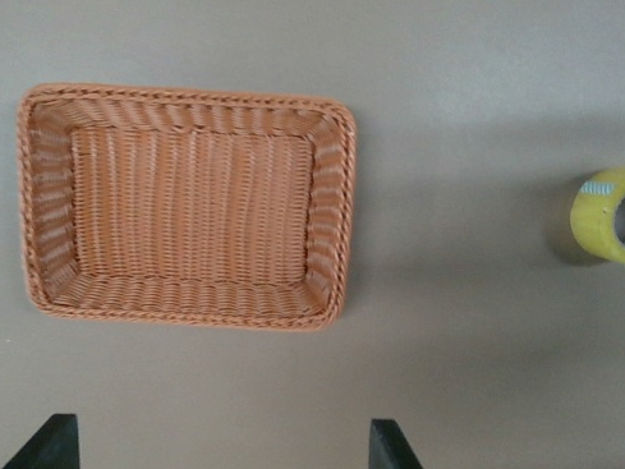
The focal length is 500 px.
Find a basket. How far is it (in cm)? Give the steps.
Location: (179, 205)
Endpoints: (21, 197), (350, 216)
Apparent size = √((350 - 21)² + (216 - 197)²) = 330 px
Actual size ≈ 34.4 cm
Distance = focal length × actual size / apparent size = 500 × 34.4 / 330 = 52.1 cm
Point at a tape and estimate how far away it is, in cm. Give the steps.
Location: (597, 202)
Endpoints: (615, 169), (615, 261)
Apparent size = 261 - 169 = 92 px
Actual size ≈ 10.3 cm
Distance = focal length × actual size / apparent size = 500 × 10.3 / 92 = 56.0 cm
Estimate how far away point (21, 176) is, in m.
0.51
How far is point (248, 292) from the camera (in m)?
0.58
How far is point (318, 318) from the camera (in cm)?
54.1
